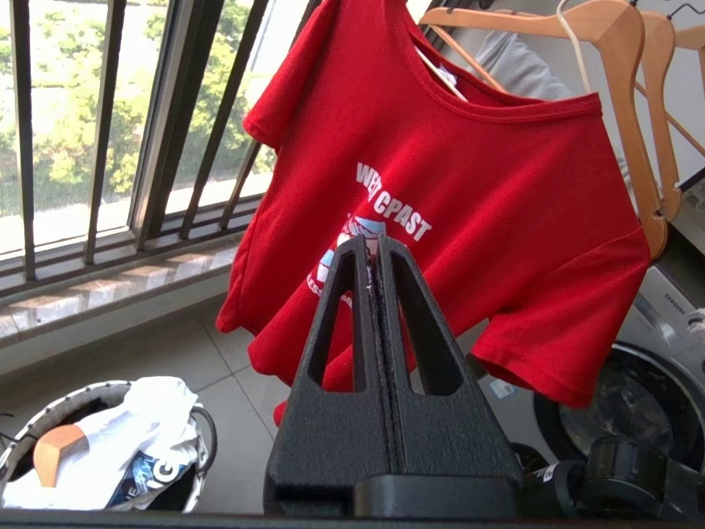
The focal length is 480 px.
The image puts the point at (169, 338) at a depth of 1.37 m.
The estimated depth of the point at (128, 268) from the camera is 1.16 m.
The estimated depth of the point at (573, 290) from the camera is 0.52 m.
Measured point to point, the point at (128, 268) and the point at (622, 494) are 1.09 m apart.
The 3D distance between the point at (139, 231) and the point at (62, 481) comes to 0.57 m.
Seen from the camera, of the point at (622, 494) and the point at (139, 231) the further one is the point at (139, 231).
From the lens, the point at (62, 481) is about 0.84 m away.
